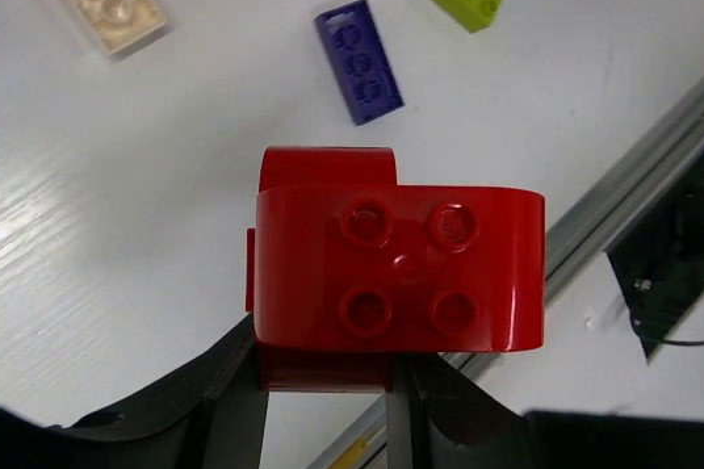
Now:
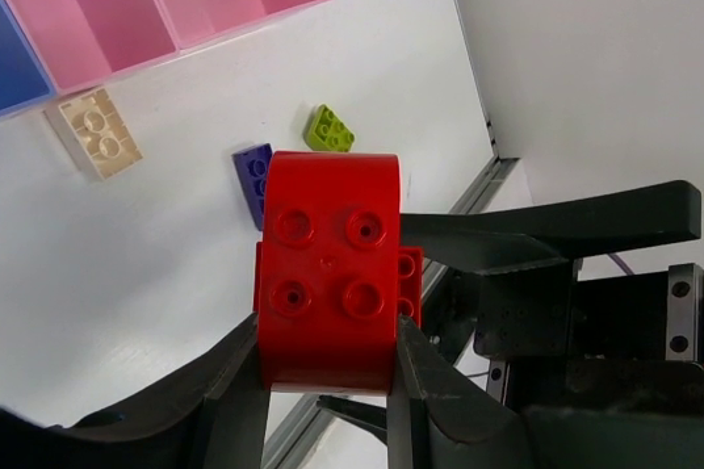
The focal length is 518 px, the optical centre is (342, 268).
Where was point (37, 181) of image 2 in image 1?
[41, 62]
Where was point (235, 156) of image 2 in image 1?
[317, 19]
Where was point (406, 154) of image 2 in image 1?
[604, 5]
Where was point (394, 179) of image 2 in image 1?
moved
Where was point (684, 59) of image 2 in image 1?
out of view
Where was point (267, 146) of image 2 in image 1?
[363, 3]
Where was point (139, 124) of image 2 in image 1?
out of view
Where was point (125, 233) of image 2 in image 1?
[163, 125]
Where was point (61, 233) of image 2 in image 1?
[77, 126]
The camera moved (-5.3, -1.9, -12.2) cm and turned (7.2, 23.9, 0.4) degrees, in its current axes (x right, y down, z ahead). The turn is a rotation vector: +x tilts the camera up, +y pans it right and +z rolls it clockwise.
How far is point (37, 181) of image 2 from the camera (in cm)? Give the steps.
Match in image 1: (41, 62)
Lens distortion: small
With the camera's turn undone = (41, 62) rotated by (-7.2, -23.9, -0.4) degrees = (-341, 65)
Disparity in x = -341 - 37 = -378 px
Pixels from centre = -341 - 342 = -683 px
Depth = (focal length · move right - pixels from centre · move ahead) / disparity = (518 · (-5.3) - (-683) · (-12.2)) / (-378) = (-2745.4 - 8332.6) / (-378) = -11078 / (-378) = 29.3 cm
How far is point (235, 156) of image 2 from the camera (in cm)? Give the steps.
Match in image 1: (317, 19)
Lens distortion: small
With the camera's turn undone = (317, 19) rotated by (-7.2, -23.9, -0.4) degrees = (88, 74)
Disparity in x = 88 - 235 = -147 px
Pixels from centre = 88 - 342 = -254 px
Depth = (focal length · move right - pixels from centre · move ahead) / disparity = (518 · (-5.3) - (-254) · (-12.2)) / (-147) = (-2745.4 - 3098.8) / (-147) = -5844.2 / (-147) = 39.8 cm
